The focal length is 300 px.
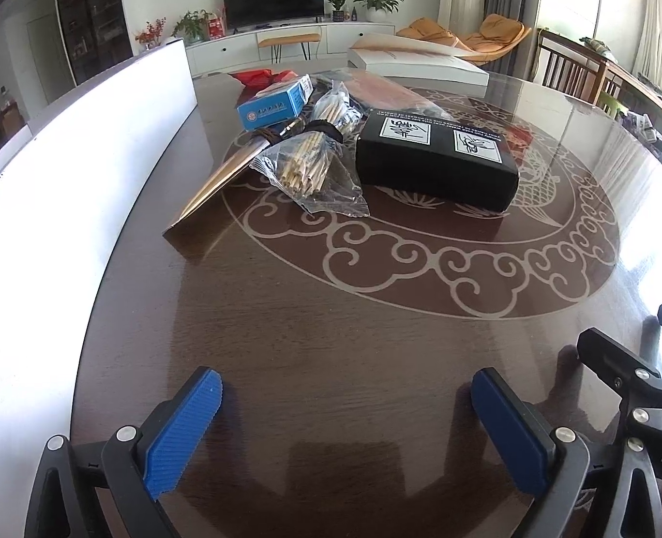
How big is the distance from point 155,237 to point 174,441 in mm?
144

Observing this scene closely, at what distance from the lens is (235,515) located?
0.266 ft

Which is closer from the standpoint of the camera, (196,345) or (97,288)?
(196,345)

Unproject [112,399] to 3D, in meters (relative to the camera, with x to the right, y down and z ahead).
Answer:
(-0.110, 0.063, 0.108)

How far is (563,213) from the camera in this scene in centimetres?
17.9

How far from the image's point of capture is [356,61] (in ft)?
1.28

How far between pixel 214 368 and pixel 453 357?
10.6 centimetres

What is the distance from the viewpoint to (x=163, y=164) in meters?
0.23

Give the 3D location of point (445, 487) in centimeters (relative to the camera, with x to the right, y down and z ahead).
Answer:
(4.3, 8.4, 8.5)

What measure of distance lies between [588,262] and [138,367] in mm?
279

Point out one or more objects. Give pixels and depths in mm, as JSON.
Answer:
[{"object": "black box", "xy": [437, 163], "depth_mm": 159}, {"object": "white flat box", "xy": [415, 64], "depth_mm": 351}, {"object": "blue carton", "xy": [275, 107], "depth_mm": 192}, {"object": "dark round table", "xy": [352, 337], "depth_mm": 128}, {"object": "red packet", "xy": [255, 77], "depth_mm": 327}, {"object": "long gold-coloured flat box", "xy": [212, 189], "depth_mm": 170}]

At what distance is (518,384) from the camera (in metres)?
0.11

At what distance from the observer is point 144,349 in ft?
0.41

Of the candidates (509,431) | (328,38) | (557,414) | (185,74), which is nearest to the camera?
(509,431)

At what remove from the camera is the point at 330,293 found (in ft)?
0.47

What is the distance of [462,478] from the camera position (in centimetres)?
8.7

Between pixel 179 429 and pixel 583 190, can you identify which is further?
pixel 583 190

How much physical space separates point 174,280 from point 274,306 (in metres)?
0.06
